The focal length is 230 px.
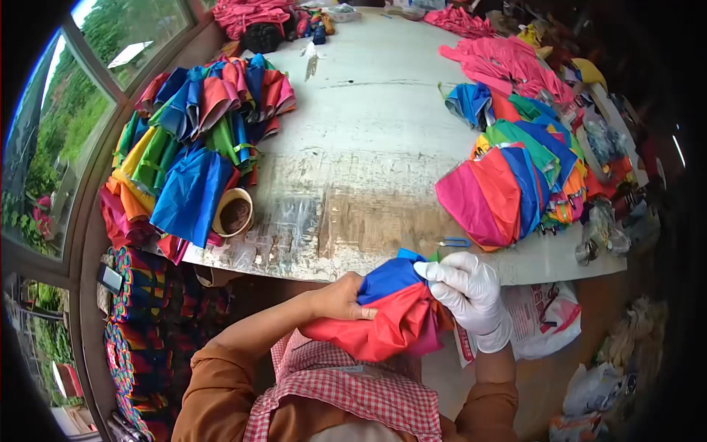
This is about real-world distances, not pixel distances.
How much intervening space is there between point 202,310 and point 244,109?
94.2 cm

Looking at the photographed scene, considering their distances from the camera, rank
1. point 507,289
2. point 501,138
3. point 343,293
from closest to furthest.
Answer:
point 343,293
point 501,138
point 507,289

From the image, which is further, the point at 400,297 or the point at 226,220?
the point at 226,220

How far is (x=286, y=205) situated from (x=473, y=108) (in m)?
0.781

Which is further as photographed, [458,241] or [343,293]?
[458,241]

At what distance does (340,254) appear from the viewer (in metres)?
0.606

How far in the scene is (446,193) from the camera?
2.046 feet

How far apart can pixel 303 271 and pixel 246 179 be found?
0.361 metres

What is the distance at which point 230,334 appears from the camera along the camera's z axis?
0.975 feet

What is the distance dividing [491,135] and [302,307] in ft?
2.572

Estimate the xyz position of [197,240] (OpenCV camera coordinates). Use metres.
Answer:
(-0.429, 0.038, 0.549)

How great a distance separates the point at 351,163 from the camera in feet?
2.239

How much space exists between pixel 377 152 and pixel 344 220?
25.1 cm

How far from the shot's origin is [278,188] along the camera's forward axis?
66.9cm

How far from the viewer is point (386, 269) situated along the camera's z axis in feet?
0.909

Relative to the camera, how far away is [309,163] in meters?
0.690

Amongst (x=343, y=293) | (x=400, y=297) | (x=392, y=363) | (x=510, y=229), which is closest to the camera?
(x=400, y=297)

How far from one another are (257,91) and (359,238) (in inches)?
25.80

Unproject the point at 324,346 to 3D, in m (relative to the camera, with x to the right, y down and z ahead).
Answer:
(-0.042, 0.235, 0.400)

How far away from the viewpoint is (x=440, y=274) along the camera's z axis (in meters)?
0.215

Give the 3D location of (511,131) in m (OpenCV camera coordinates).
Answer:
(0.572, -0.331, 0.576)

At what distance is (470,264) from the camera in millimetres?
215

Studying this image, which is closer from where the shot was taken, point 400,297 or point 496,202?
point 400,297
